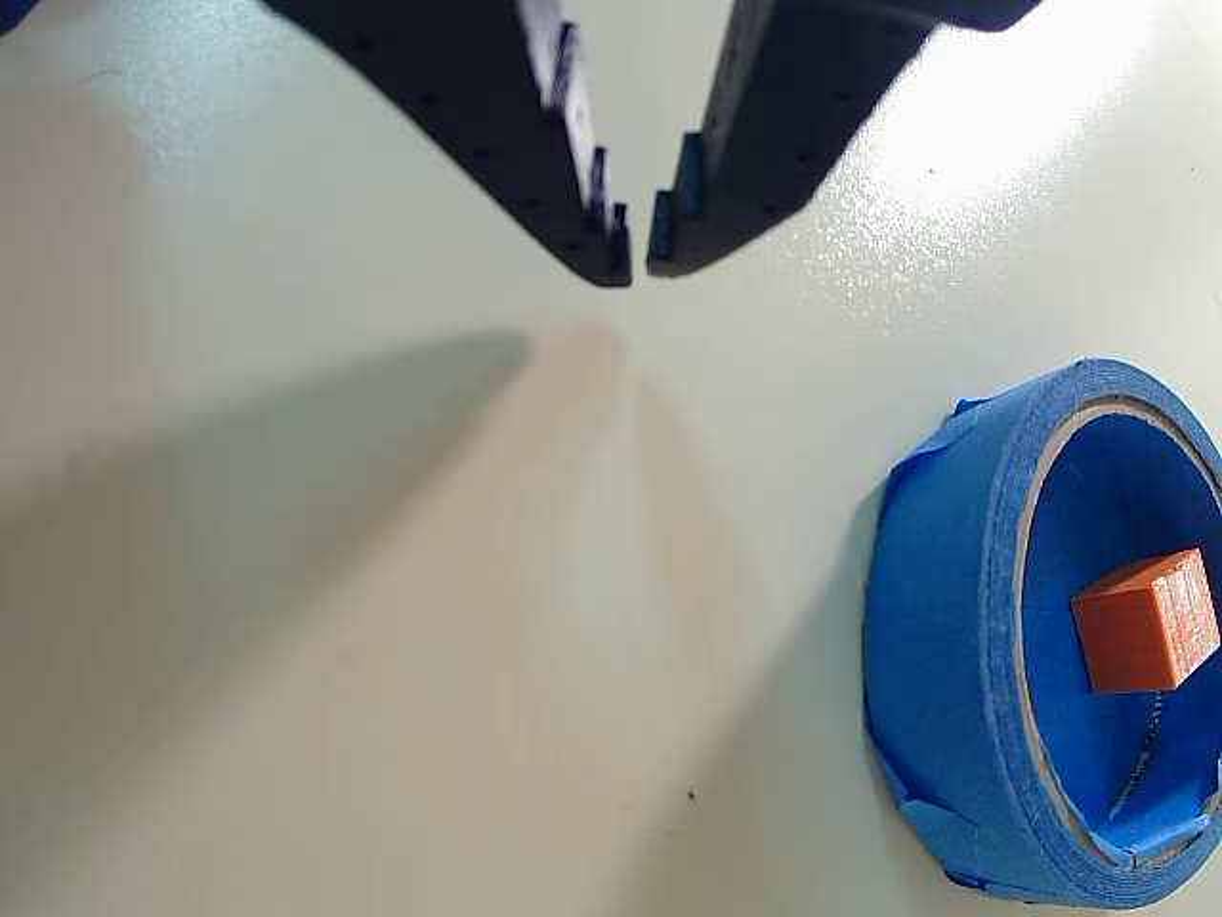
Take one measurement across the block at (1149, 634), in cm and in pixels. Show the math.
Physical size ≈ 1.4 cm
Edge pixels: (1132, 564), (1164, 690)
Size in the image = √((1164 - 1132)² + (690 - 564)²) = 130 px
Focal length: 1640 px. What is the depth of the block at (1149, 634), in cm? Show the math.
Depth = focal length × physical size / size in the image = 1640 × 1.4 / 130 = 17.7 cm
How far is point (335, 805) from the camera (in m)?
0.123
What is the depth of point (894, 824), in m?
0.165
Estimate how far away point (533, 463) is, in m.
0.139
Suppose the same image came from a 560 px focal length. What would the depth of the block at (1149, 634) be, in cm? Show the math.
Depth = focal length × physical size / size in the image = 560 × 1.4 / 130 = 6.0 cm
